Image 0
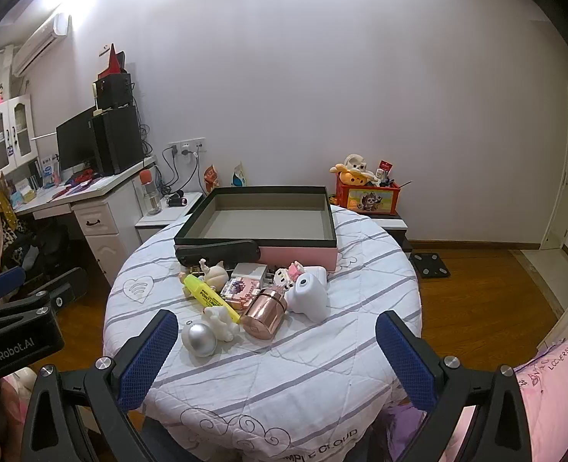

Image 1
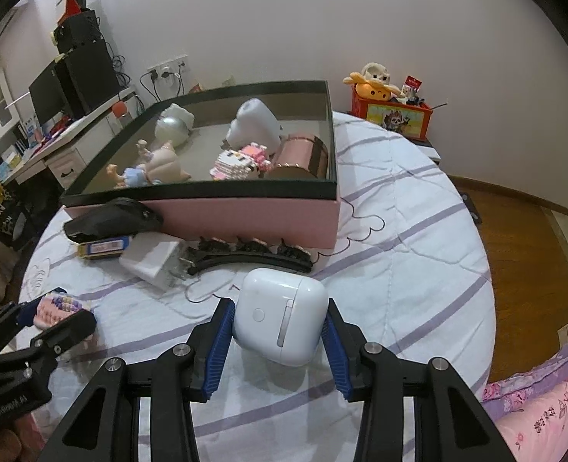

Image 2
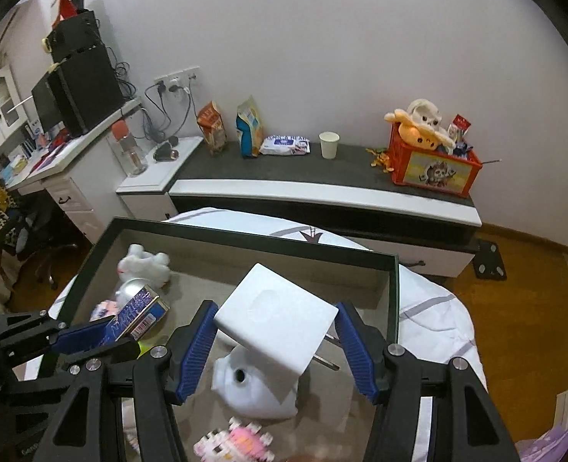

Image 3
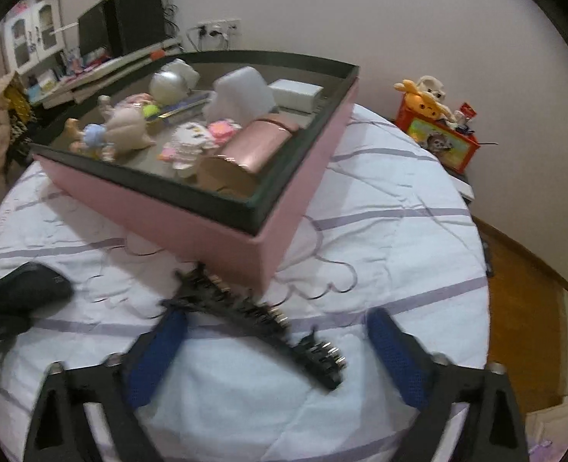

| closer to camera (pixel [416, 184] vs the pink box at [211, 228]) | the pink box at [211, 228] |
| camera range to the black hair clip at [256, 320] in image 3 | 9 centimeters |
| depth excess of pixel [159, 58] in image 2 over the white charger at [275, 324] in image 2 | 62 centimeters |
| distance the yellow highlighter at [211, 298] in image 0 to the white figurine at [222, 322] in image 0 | 6 centimeters |
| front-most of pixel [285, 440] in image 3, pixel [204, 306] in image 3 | pixel [285, 440] in image 3 |
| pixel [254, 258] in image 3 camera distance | 8 centimeters |
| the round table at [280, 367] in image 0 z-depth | 24 centimeters |
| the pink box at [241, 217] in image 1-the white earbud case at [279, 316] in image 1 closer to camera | the white earbud case |
